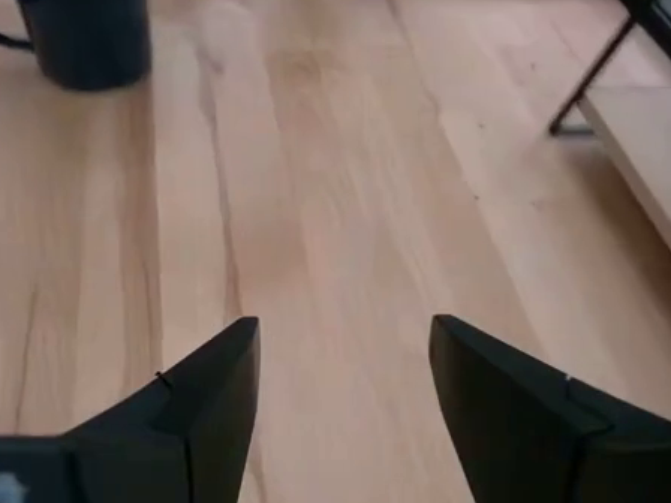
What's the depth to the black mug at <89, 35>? 31.3 cm
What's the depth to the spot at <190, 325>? 27.7 cm
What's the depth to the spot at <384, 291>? 31.7 cm
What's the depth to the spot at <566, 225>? 38.2 cm
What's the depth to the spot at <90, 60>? 33.0 cm
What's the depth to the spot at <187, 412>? 6.1 cm
